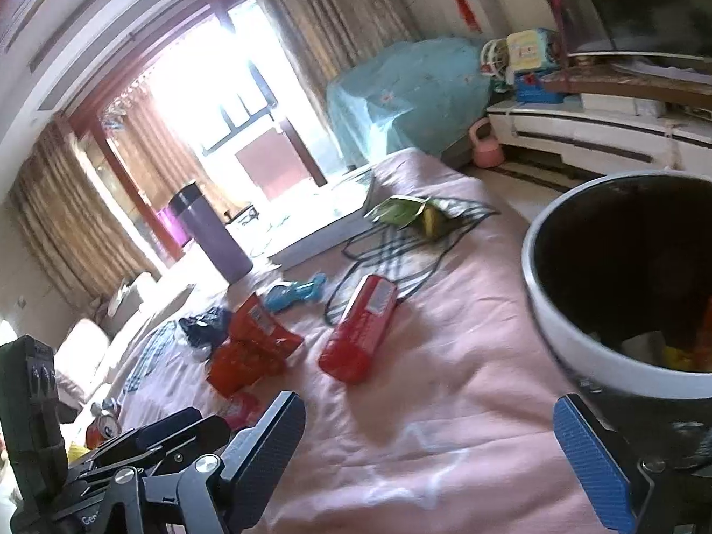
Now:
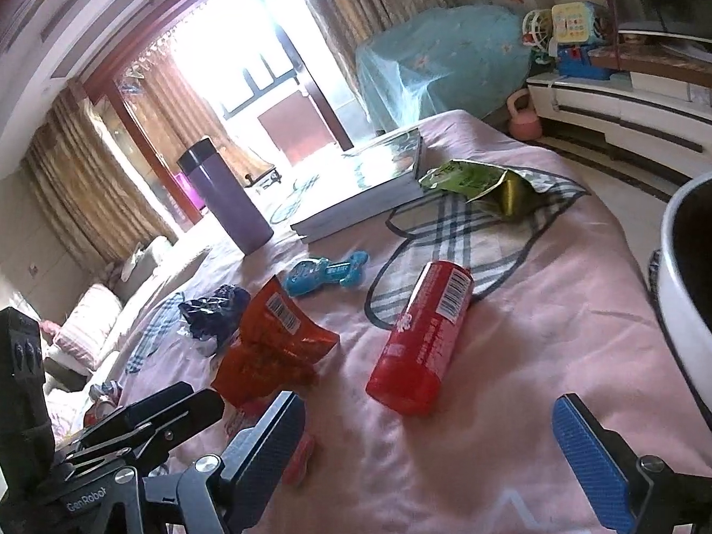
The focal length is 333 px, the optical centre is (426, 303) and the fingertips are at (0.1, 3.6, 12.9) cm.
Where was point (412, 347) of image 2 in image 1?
[348, 333]
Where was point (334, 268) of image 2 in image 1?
[301, 288]
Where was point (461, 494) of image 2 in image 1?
[381, 432]
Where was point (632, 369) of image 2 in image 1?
[499, 333]
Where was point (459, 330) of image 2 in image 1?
[386, 322]
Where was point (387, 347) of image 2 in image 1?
[332, 335]
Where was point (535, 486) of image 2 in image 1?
[430, 421]
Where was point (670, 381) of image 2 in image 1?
[525, 338]
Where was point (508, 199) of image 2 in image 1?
[427, 225]
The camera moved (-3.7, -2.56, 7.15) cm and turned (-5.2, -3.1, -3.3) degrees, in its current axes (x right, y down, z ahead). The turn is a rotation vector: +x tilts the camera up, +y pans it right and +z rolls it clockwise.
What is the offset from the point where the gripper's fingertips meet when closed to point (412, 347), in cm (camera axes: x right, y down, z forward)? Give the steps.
Same point in image 1: (348, 333)
Lens distortion: small
With the camera's turn undone = (348, 333) rotated by (5.2, 3.1, 3.3) degrees = (366, 299)
Shift in y = 299 - 347 = -48 px
Pixels from centre = 299 - 303 = -4 px
Depth = (focal length * move down - pixels from centre * move ahead) / shift = (333 * (-2.56) - (-4) * 7.15) / (-48) = (-852.48 - (-28.6)) / (-48) = -823.88 / (-48) = 17.2 cm
Right of the camera = (x - centre x) * depth / focal length = (412 - 426) * 17.2 / 333 = -0.7 cm
Down from the camera = (y - centre y) * depth / focal length = (347 - 303) * 17.2 / 333 = 2.3 cm
Offset = (right, down, depth) - fingertips = (-0.7, 2.3, 17.2) - (0.1, 3.6, 12.9) = (-0.8, -1.3, 4.3) cm
Between the fingers? no
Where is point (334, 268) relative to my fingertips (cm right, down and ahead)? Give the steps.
Same point in image 1: (301, 288)
Lens distortion: small
With the camera's turn undone = (301, 288) rotated by (5.2, 3.1, 3.3) degrees = (322, 251)
Shift in y = 251 - 268 = -17 px
Pixels from centre = 251 - 303 = -52 px
Depth = (focal length * move down - pixels from centre * move ahead) / shift = (333 * (-2.56) - (-52) * 7.15) / (-17) = (-852.48 - (-371.8)) / (-17) = -480.68 / (-17) = 28.3 cm
Right of the camera ≈ -8.1 cm
Down from the camera ≈ -3.0 cm
Offset = (right, down, depth) - fingertips = (-8.1, -3.0, 28.3) - (0.1, 3.6, 12.9) = (-8.2, -6.6, 15.4) cm
Between the fingers? no
